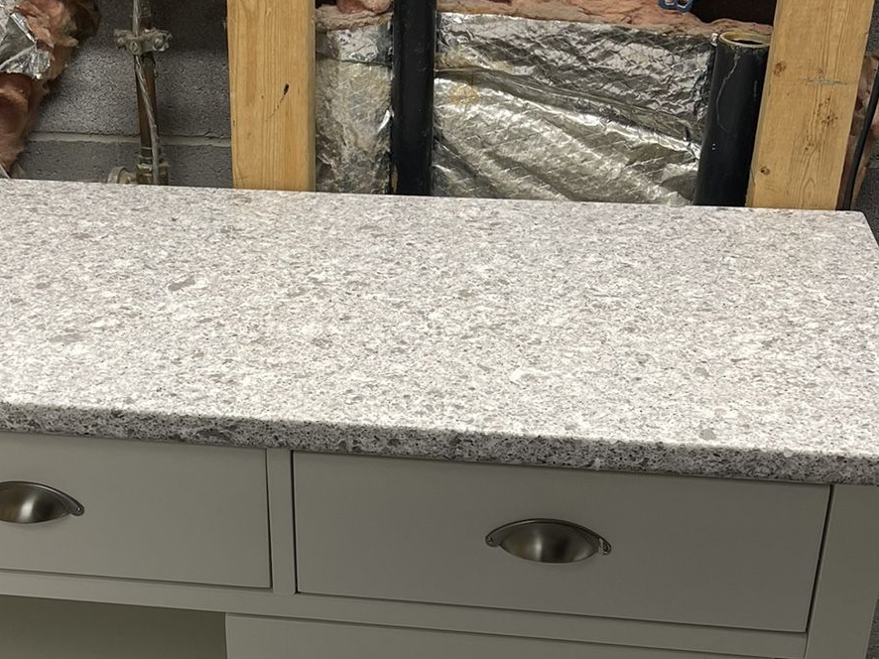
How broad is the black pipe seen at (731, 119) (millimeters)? roughly 46 mm
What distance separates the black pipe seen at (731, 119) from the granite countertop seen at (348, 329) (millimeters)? roughly 454 mm
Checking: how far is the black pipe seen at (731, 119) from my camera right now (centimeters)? roughly 172.9 cm
